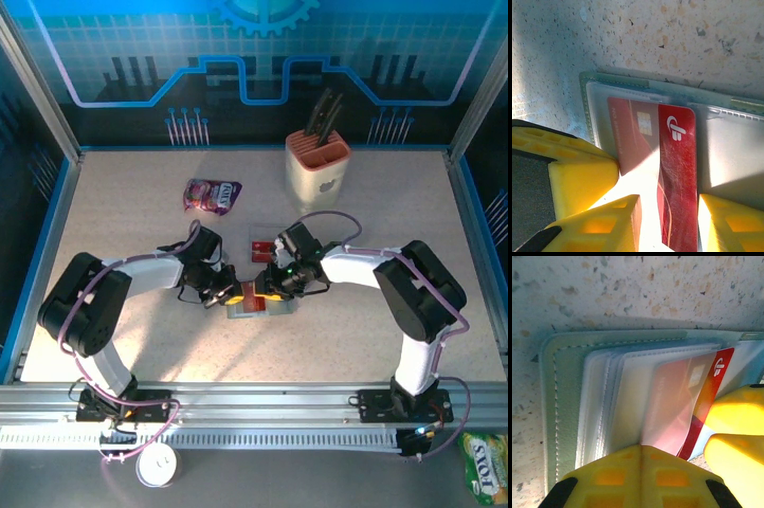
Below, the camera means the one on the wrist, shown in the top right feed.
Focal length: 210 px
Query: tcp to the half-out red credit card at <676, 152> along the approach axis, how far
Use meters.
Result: 0.007
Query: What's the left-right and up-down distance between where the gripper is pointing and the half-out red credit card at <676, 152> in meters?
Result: right by 0.003; up by 0.024
